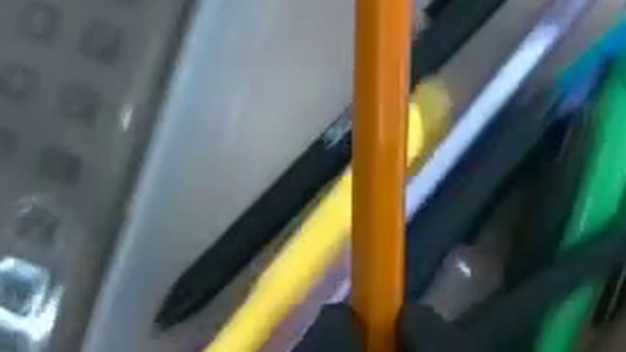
how much deeper in the frame is the spot at (x=464, y=120) than the spot at (x=435, y=348)
Measure in millimetres. Leave out the unit.
101

